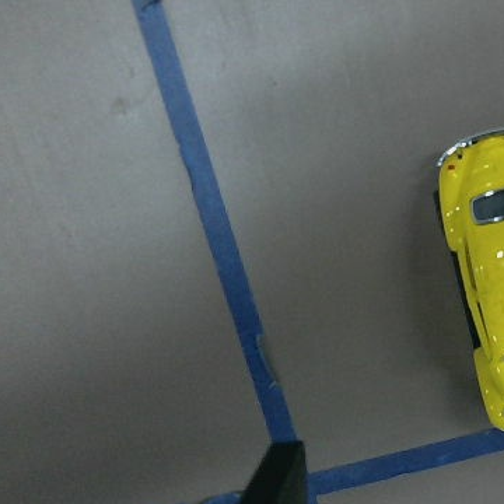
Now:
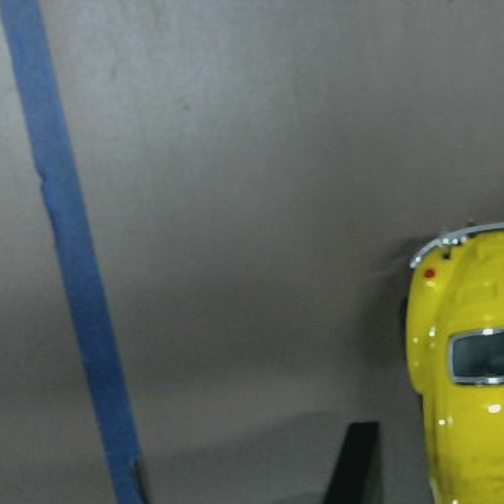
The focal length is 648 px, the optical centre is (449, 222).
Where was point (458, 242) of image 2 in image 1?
[466, 145]
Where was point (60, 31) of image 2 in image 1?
[185, 43]
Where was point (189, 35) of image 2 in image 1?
[272, 35]
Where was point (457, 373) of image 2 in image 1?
[477, 218]
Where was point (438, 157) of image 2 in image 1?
[445, 96]
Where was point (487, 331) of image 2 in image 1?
[493, 192]
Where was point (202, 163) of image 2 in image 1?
[288, 120]
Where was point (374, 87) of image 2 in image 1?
[398, 55]
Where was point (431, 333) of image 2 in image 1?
[457, 203]
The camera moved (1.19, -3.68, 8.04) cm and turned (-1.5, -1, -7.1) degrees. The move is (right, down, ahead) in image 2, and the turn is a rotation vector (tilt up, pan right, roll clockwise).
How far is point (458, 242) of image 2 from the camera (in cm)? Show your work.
Same point in image 1: (466, 145)
Lens distortion: small
Without the rotation = (466, 145) rotated by (1.5, 1, 7.1) degrees = (488, 131)
Shift in y = 131 − 242 = -111 px
Pixels from centre = 131 − 222 = -91 px
Depth = (focal length × move down − pixels from centre × move ahead) / shift = (648 × (-3.68) − (-91) × 8.04) / (-111) = (-2384.64 − (-731.64)) / (-111) = -1653 / (-111) = 14.9 cm
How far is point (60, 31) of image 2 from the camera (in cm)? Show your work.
Same point in image 1: (185, 43)
Lens distortion: small
Without the rotation = (185, 43) rotated by (1.5, 1, 7.1) degrees = (221, -5)
Shift in x = 221 − 60 = 161 px
Pixels from centre = 221 − 449 = -228 px
Depth = (focal length × move right − pixels from centre × move ahead) / shift = (648 × 1.19 − (-228) × 8.04) / 161 = (771.12 − (-1833.12)) / 161 = 2604.24 / 161 = 16.2 cm
